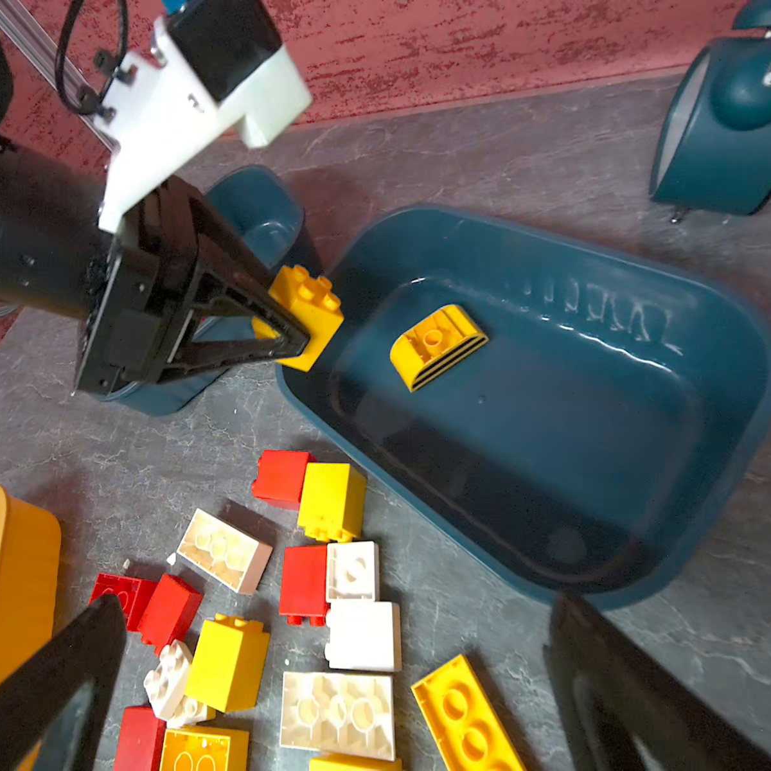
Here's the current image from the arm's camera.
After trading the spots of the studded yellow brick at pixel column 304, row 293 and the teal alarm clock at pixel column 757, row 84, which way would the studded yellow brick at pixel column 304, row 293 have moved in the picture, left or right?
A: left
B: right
B
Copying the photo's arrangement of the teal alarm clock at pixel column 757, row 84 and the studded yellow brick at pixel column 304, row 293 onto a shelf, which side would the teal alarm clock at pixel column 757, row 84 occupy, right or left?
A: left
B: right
B
